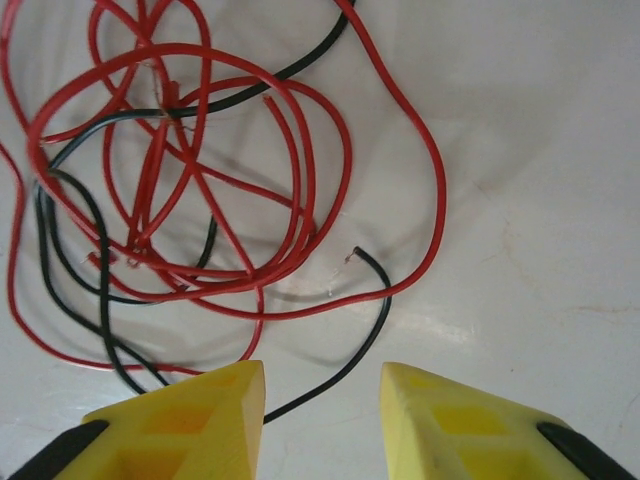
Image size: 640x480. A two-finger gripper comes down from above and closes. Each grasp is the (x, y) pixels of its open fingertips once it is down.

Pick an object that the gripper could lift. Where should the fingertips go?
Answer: [[96, 346], [145, 353]]

